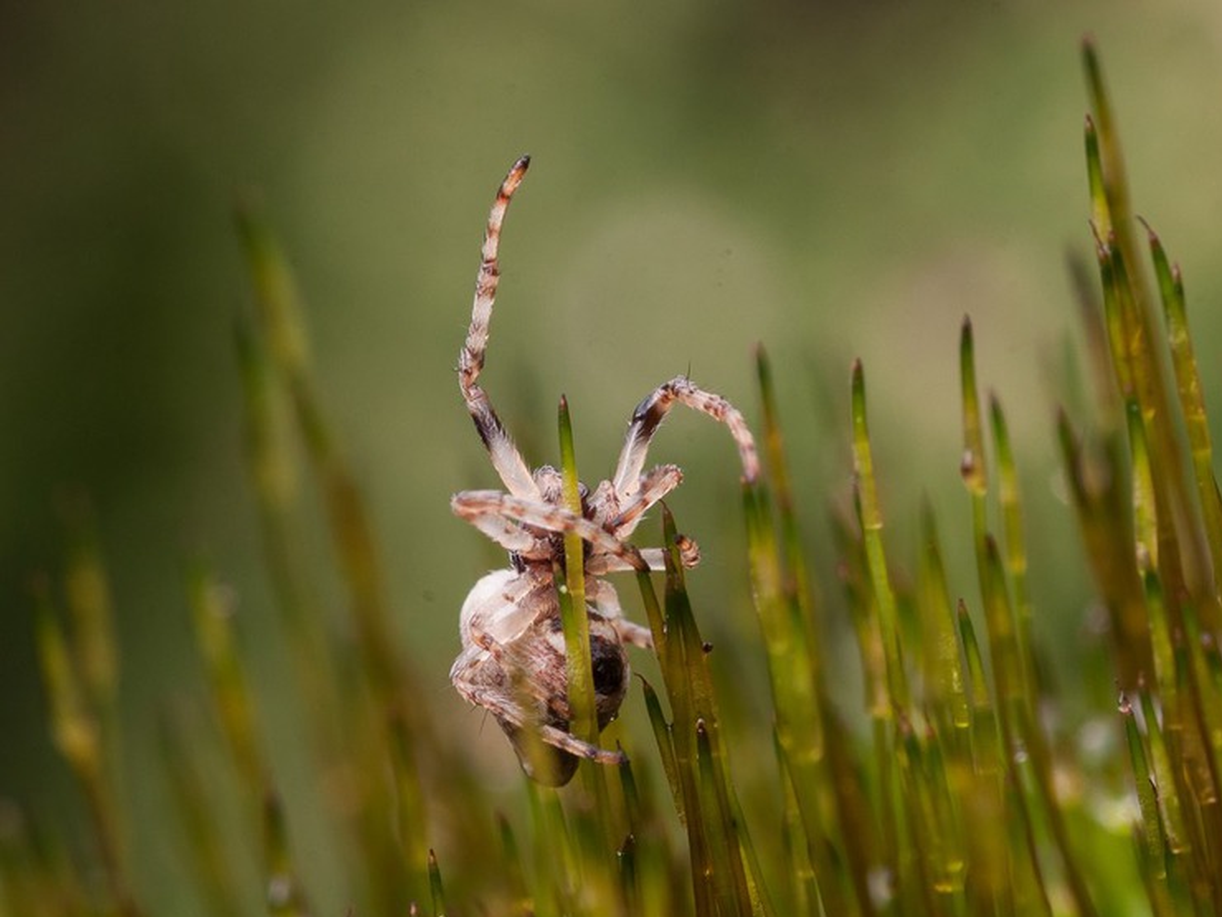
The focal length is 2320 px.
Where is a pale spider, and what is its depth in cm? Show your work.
Position in the image: (537, 549)
Edges: (527, 162), (552, 782)
Span in the image = √((552 − 527)² + (782 − 162)²) = 621 px
True span ≈ 1.2 cm
Distance = focal length × true span ÷ span in the image = 2320 × 1.2 ÷ 621 = 4.5 cm
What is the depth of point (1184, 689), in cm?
3.8
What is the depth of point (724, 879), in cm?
3.8
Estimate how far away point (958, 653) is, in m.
0.040
